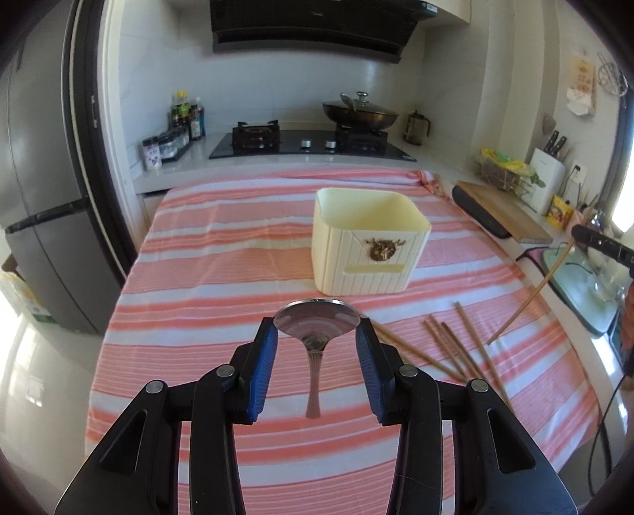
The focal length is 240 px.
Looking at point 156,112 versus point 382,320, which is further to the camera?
point 156,112

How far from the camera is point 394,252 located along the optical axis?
1.081 feet

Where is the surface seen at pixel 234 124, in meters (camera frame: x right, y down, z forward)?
(-0.404, -0.690, 1.044)

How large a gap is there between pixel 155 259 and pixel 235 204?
0.807 feet

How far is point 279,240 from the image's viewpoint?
18.66 inches

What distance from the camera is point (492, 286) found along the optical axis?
41.7 cm

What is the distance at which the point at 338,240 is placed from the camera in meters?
0.313

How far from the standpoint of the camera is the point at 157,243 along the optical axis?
1.483ft

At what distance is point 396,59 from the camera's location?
84.6 cm

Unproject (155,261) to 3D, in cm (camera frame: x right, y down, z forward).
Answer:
(-31.4, -0.1, 40.8)

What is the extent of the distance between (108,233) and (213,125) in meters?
0.742

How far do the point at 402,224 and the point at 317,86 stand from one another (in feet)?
3.314

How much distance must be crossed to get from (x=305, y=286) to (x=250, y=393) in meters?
0.325

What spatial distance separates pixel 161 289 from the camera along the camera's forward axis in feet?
1.171

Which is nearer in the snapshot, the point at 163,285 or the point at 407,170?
the point at 163,285

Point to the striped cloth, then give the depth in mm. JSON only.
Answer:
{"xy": [198, 277], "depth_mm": 383}

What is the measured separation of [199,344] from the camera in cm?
29.5

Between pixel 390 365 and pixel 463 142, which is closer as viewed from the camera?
pixel 390 365
